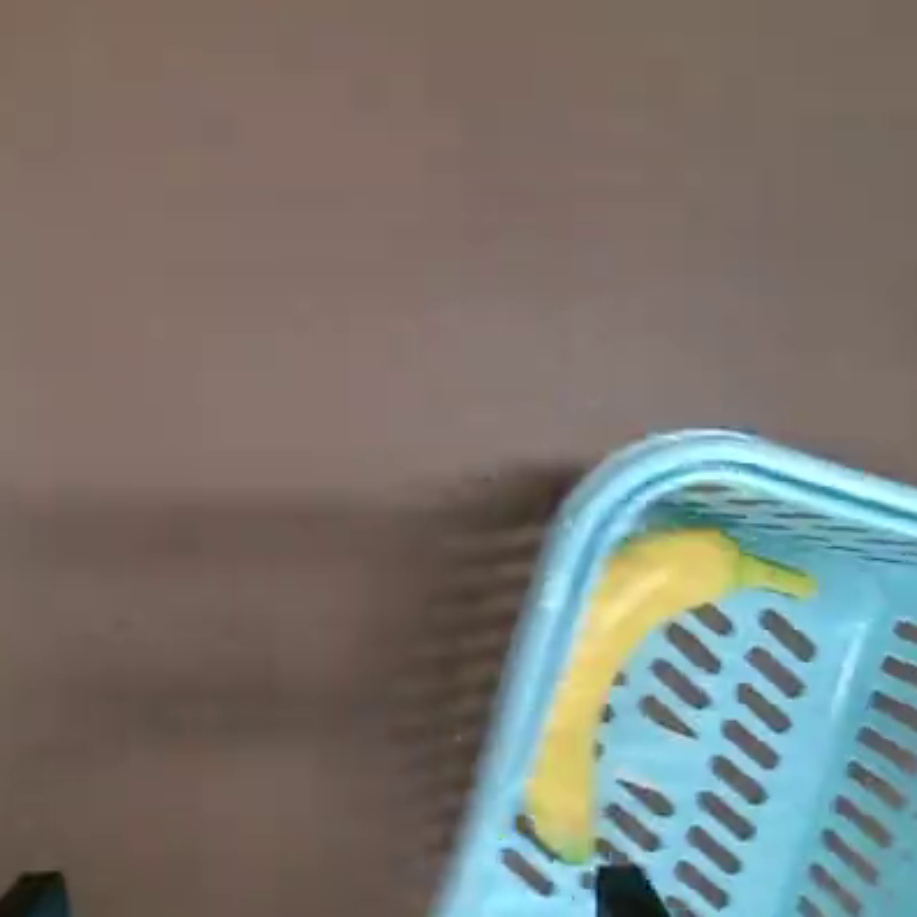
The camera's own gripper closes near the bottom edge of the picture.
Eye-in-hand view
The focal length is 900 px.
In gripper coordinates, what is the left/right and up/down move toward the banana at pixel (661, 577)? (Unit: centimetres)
right by 11.6 / up by 2.4
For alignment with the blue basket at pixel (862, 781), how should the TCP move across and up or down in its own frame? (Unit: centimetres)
right by 22.2 / down by 7.5
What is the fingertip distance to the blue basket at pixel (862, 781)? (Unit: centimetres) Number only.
33.7
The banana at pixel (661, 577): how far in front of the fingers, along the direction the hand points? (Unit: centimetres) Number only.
20.8
